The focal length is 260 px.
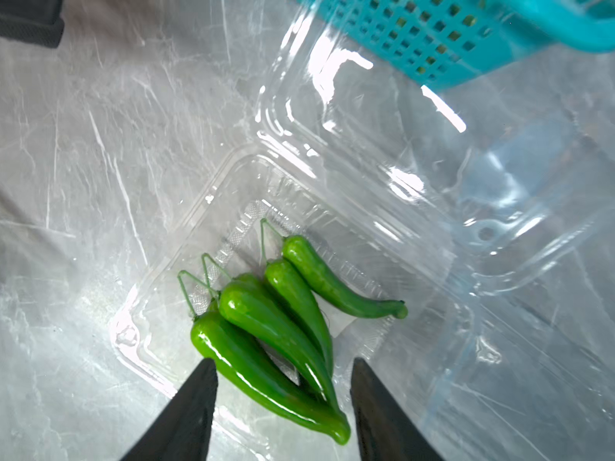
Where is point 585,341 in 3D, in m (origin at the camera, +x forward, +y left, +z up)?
(0.237, -0.224, -0.084)

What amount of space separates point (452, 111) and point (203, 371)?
0.855ft

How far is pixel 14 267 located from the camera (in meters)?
0.165

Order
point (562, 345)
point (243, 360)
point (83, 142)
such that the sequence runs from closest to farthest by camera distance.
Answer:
1. point (243, 360)
2. point (83, 142)
3. point (562, 345)

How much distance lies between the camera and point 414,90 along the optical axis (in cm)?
23.1

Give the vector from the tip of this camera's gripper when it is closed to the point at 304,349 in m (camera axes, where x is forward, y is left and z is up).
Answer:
(0.068, -0.006, -0.021)

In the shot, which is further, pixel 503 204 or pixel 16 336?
pixel 503 204

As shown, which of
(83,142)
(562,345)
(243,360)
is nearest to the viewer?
(243,360)

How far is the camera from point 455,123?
9.25 inches

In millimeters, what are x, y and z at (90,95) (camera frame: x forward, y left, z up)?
(184, 170, 98)

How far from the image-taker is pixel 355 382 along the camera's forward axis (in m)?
0.095

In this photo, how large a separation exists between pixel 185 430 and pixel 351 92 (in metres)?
0.232

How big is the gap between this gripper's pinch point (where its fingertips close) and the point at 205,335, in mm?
74

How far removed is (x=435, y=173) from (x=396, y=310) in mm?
111

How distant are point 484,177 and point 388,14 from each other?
14.4cm

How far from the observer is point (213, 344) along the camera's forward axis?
149 millimetres

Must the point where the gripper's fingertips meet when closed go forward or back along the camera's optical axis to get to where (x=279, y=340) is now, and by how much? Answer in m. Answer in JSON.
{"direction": "forward", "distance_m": 0.063}

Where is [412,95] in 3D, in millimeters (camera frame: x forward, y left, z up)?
(231, -89, 109)

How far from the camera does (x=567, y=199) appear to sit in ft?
0.807

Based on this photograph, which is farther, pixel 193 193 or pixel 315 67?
pixel 315 67

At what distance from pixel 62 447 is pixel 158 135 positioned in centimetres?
21.6

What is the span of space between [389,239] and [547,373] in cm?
16.0

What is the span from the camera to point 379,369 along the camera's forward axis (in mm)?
206

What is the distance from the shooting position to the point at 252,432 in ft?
0.609

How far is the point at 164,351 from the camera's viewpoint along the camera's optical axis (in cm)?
17.9

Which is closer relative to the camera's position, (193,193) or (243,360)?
(243,360)

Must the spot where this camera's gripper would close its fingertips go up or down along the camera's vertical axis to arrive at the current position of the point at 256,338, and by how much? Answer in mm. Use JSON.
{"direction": "down", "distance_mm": 20}
